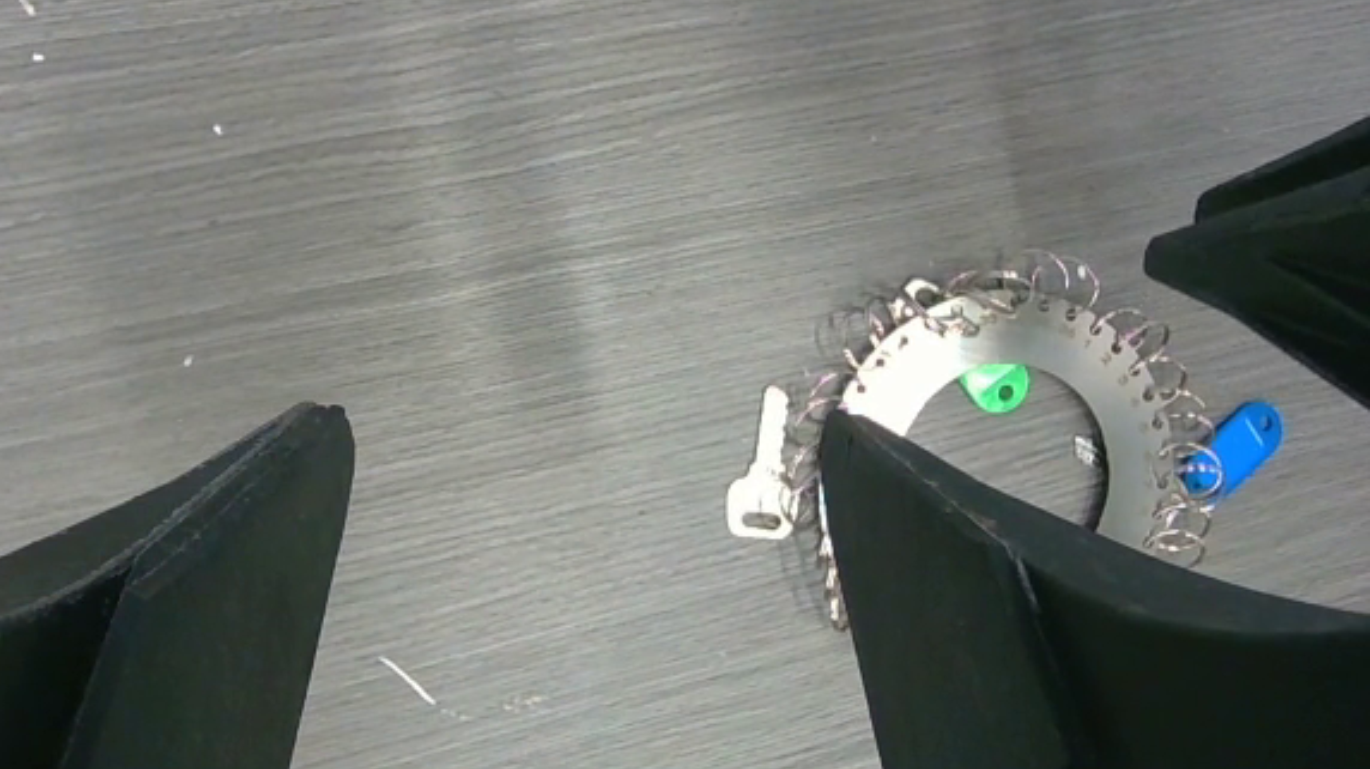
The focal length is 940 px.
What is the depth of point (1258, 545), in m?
0.36
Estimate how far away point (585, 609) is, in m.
0.32
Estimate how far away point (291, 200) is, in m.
0.29
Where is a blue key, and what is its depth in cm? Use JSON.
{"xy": [1251, 437], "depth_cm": 35.2}
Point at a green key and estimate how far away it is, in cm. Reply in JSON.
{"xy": [999, 389], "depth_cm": 33.7}
